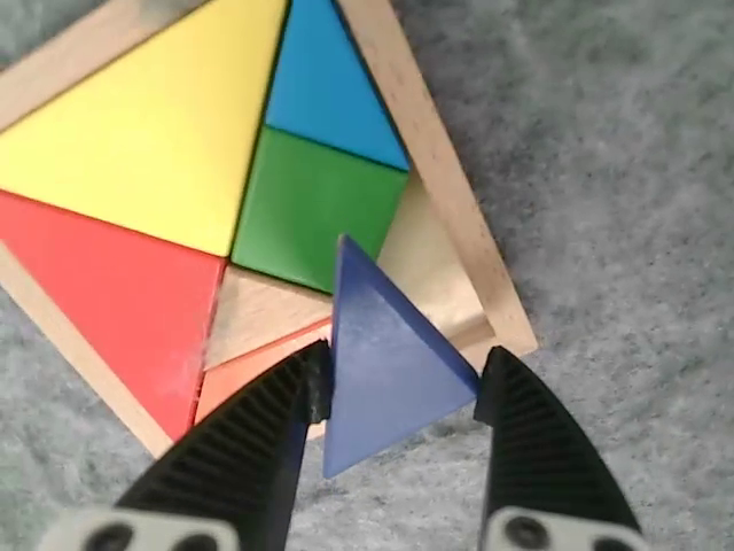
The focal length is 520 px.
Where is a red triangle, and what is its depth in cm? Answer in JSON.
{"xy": [135, 293], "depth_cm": 15.4}
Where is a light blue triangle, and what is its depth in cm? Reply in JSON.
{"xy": [325, 100], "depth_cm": 12.6}
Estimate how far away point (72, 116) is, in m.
0.132
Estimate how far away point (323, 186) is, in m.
0.135
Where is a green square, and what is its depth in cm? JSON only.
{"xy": [312, 192], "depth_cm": 13.6}
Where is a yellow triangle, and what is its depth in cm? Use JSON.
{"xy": [143, 148], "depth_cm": 13.5}
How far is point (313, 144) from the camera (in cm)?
13.0
